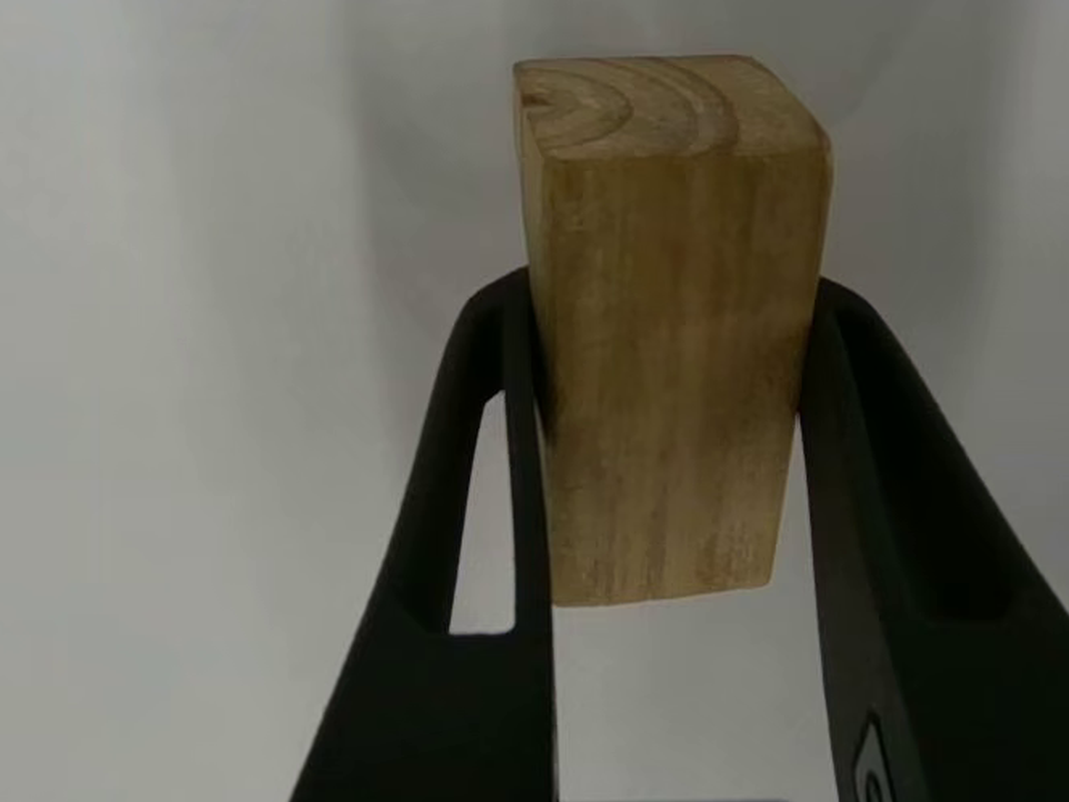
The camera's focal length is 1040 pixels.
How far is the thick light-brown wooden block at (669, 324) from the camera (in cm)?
10.7
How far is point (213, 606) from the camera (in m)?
0.172
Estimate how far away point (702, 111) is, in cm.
10.3
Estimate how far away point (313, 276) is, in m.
0.145
